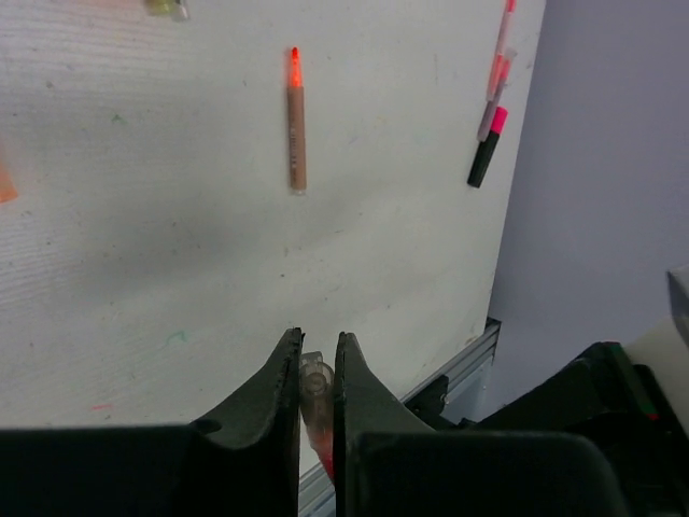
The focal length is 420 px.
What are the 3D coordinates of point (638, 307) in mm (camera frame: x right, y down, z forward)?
(441, 70, 637)

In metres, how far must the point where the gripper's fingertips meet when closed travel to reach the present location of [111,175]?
0.169

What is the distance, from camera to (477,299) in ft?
2.299

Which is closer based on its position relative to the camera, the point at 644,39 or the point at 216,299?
the point at 216,299

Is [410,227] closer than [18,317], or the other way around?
[18,317]

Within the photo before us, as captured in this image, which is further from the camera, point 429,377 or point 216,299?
point 429,377

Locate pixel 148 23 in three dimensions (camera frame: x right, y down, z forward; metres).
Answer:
(-0.110, -0.129, 0.225)

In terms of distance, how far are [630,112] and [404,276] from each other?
40.5 centimetres

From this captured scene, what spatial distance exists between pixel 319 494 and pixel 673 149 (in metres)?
0.641

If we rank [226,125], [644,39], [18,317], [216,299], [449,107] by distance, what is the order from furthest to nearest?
[644,39], [449,107], [216,299], [226,125], [18,317]

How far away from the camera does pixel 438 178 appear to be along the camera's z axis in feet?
1.627

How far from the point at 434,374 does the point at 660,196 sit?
41.1cm

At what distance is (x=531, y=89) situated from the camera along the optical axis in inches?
25.77

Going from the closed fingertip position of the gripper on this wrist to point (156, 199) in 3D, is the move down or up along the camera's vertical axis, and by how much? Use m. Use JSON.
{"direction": "up", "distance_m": 0.062}

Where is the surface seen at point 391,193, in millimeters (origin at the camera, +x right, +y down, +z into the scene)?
(41, -71, 435)

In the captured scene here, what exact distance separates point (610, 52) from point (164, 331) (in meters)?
0.661

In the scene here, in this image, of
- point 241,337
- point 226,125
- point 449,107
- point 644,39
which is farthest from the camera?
point 644,39

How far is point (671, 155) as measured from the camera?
56.2cm

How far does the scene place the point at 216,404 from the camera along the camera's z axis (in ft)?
1.117

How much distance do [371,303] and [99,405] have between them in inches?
10.90

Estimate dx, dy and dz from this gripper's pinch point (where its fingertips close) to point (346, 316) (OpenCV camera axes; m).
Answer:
(0.003, 0.032, 0.289)

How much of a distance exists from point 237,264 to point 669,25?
61.6cm

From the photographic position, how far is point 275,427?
75 mm

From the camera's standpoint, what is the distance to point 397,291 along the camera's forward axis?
0.501m

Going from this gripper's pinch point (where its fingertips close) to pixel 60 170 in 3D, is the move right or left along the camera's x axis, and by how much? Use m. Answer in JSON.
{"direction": "left", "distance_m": 0.142}

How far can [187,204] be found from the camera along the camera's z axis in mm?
273

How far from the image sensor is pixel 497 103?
0.531 meters
